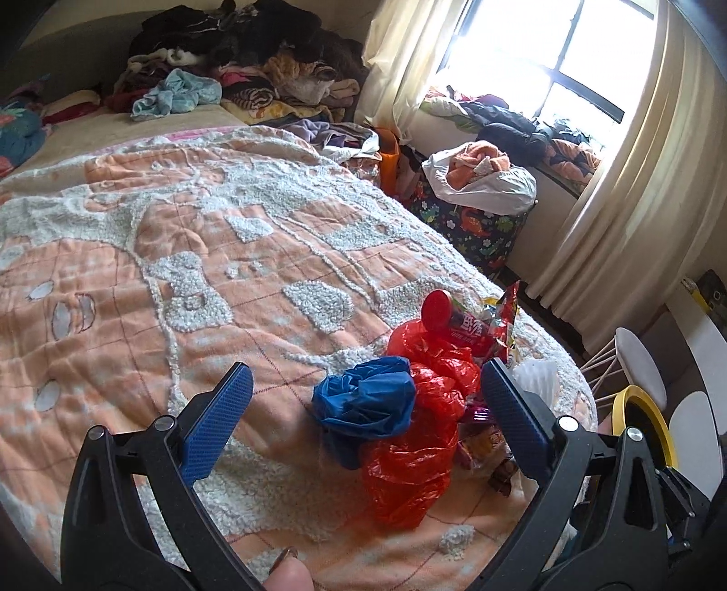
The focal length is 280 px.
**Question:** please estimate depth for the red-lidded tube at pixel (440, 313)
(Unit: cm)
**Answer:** Depth: 19.2 cm.

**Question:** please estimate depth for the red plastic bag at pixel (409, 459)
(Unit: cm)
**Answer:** Depth: 12.4 cm.

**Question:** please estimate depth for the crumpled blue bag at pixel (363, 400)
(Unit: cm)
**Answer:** Depth: 12.0 cm.

